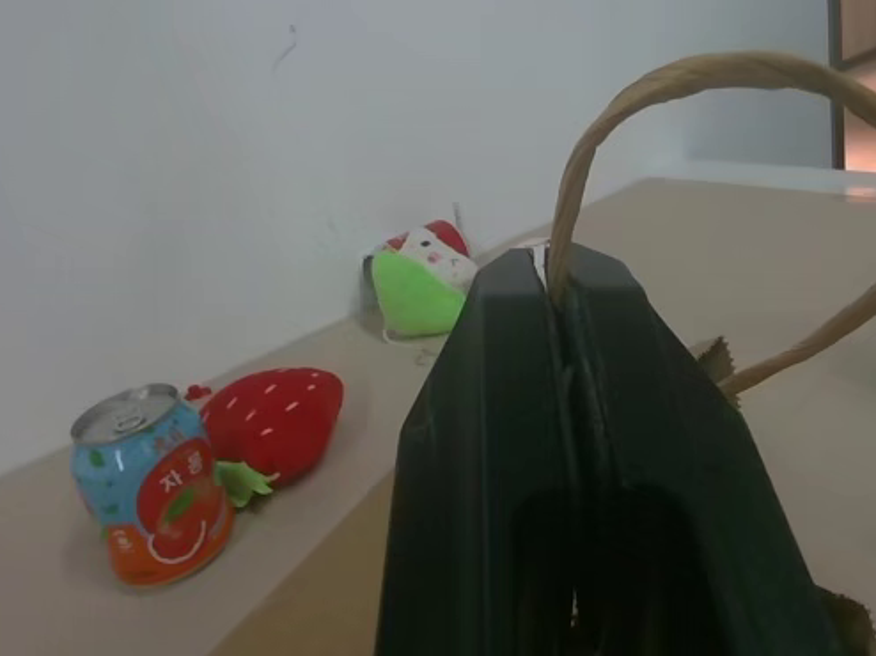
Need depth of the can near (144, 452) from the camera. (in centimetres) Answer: Around 34.8 cm.
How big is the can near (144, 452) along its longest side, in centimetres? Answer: 10.2 cm, roughly.
